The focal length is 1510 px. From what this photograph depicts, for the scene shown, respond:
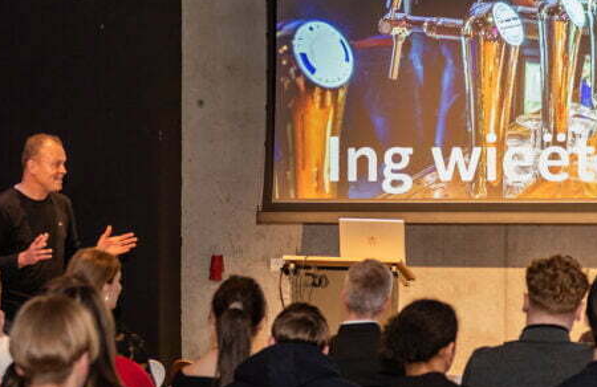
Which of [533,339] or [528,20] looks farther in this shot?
[528,20]

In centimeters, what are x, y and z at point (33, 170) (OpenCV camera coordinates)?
(-125, -11, 726)

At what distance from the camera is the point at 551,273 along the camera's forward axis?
452 centimetres

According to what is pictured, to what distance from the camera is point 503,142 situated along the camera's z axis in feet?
26.1

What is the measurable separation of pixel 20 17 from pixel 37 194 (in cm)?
175

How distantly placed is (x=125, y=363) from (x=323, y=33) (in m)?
3.82

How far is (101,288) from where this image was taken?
523cm

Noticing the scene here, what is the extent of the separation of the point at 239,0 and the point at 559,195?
7.30 feet

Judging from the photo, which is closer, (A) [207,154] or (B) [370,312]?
(B) [370,312]

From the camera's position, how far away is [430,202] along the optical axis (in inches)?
316

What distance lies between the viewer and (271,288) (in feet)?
28.6

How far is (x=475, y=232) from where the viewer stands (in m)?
8.45

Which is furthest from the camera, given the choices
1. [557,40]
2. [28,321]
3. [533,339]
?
[557,40]

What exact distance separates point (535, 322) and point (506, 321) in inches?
155

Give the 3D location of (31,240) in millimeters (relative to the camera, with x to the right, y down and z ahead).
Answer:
(-1245, 217, 7186)

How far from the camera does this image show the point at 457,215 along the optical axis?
7.97 meters

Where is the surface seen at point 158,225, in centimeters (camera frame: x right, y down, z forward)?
(-78, 18, 858)

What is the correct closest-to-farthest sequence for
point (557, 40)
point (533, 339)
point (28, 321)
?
point (28, 321) → point (533, 339) → point (557, 40)

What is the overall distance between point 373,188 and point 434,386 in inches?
171

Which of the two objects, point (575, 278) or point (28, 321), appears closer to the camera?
point (28, 321)

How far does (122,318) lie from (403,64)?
2154 millimetres

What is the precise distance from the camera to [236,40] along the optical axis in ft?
28.7

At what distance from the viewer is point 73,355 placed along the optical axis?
330 centimetres
